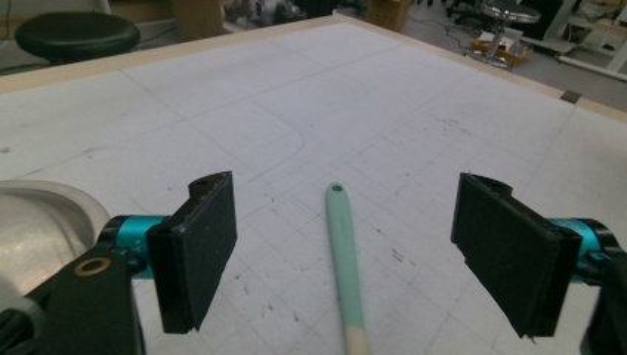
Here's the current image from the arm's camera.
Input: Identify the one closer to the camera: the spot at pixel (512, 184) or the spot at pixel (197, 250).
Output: The spot at pixel (197, 250)
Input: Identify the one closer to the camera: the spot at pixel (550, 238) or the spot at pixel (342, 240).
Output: The spot at pixel (550, 238)
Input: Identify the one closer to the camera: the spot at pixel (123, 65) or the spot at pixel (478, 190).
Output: The spot at pixel (478, 190)
